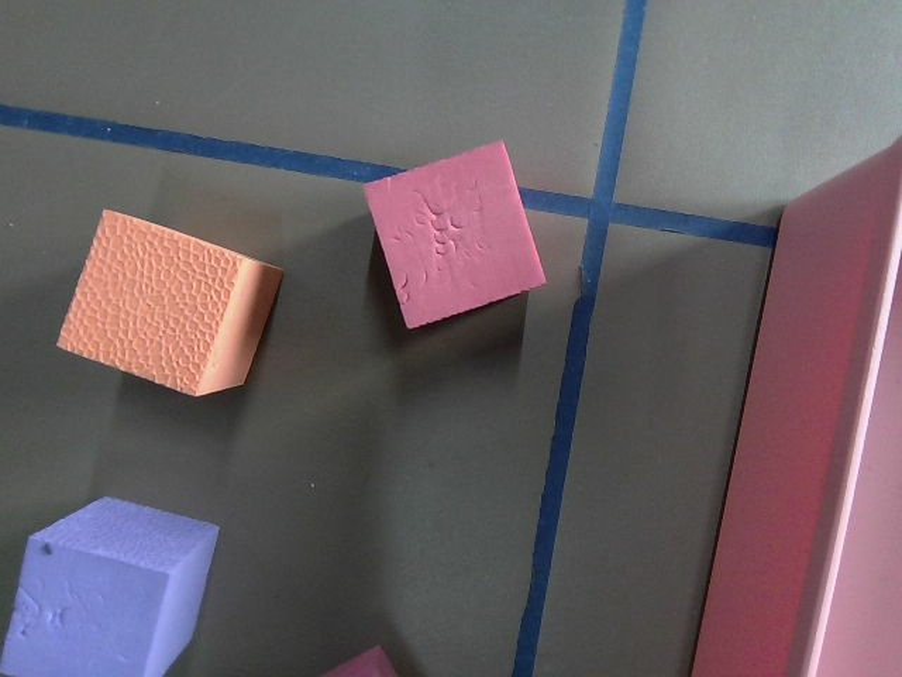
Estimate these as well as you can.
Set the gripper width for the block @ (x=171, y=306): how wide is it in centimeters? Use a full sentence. From the image, the width of the block @ (x=171, y=306) is estimated at 7.8 cm.
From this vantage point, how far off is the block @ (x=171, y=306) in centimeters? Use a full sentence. Seen from the camera, the block @ (x=171, y=306) lies at a depth of 26.3 cm.
